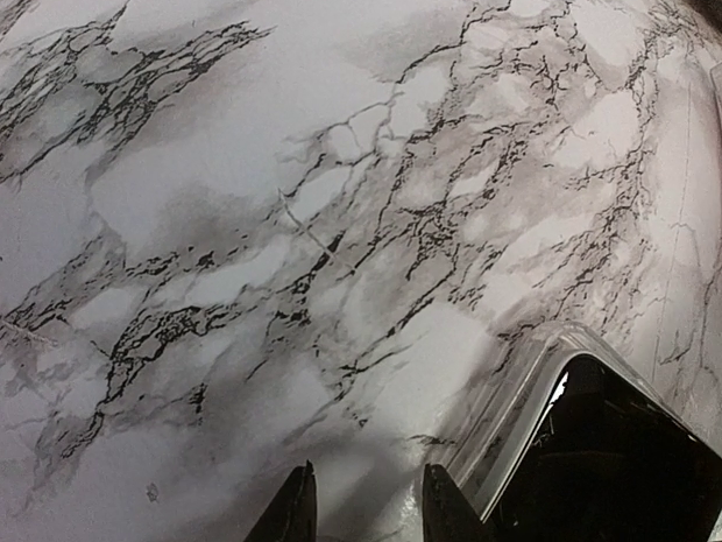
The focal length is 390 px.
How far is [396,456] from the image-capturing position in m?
0.101

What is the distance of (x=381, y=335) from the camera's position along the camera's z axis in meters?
0.105

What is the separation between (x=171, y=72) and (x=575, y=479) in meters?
0.182

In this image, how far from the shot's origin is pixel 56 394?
8.4 centimetres

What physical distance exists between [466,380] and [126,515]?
10.7 centimetres

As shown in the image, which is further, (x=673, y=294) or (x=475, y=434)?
(x=673, y=294)

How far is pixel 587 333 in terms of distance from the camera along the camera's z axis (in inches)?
4.70

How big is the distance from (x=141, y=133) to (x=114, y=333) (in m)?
0.058

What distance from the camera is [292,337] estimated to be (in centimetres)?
10.0

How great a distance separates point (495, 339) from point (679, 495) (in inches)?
4.53

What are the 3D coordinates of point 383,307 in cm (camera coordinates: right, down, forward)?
(0.6, 1.0, 10.6)

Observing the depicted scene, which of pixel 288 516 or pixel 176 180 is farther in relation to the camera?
pixel 176 180

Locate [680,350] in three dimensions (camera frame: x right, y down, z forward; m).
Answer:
(0.140, 0.034, 0.130)

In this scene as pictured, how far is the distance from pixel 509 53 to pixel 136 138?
0.445 ft

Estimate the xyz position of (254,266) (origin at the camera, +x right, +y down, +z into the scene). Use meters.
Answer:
(-0.028, -0.001, 0.101)

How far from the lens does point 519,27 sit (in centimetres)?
13.4

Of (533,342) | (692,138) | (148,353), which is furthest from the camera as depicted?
(692,138)

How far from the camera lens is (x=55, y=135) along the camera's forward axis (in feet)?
0.305

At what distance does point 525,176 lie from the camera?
12.2 cm

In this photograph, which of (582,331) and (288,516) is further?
(582,331)

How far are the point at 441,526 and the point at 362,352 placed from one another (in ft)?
0.164

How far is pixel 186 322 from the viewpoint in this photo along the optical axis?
0.095 metres

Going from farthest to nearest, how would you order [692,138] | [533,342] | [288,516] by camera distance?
[692,138] > [533,342] > [288,516]
